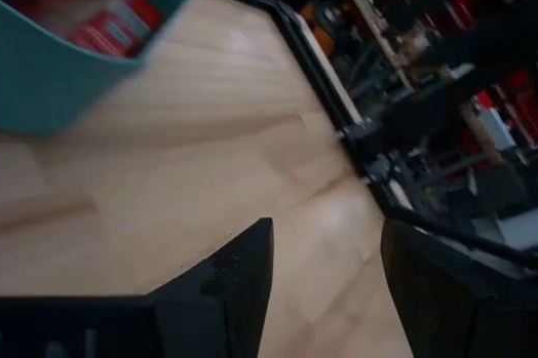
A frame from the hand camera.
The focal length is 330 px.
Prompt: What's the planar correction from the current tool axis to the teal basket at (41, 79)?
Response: 158mm to the left and 43mm up

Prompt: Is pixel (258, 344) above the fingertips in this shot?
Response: no

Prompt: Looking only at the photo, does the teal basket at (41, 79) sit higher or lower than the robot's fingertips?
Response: higher

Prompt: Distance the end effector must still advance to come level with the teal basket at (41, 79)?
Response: approx. 98mm

